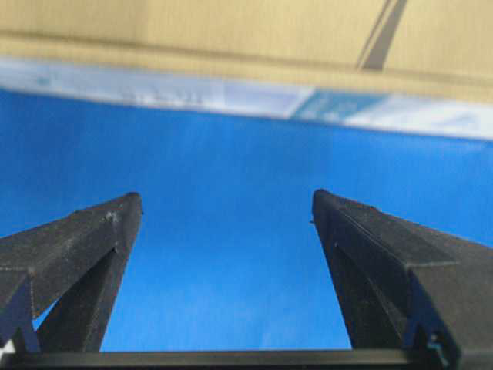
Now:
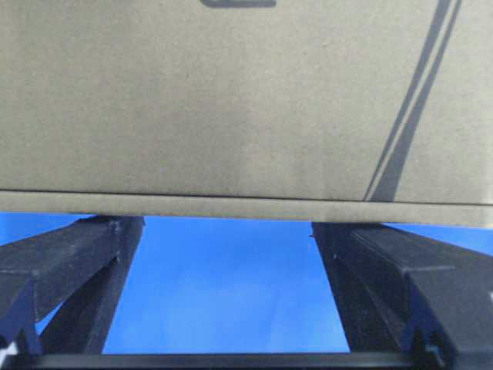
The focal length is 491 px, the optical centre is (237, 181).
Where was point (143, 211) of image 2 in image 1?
moved
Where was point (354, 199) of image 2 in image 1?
moved
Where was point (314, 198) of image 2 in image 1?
moved
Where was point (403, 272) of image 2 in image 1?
on the gripper
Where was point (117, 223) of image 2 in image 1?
on the gripper
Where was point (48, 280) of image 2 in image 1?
on the gripper
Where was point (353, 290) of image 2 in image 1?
on the gripper
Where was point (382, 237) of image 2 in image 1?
on the gripper
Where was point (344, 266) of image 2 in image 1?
on the gripper
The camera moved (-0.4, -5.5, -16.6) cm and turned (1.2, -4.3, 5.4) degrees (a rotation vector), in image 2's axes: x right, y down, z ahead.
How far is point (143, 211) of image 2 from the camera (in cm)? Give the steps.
In image 1: it moved, so can't triangulate
Depth ≈ 11.3 cm
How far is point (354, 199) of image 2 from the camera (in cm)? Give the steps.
In image 1: it moved, so can't triangulate
Depth ≈ 11.2 cm
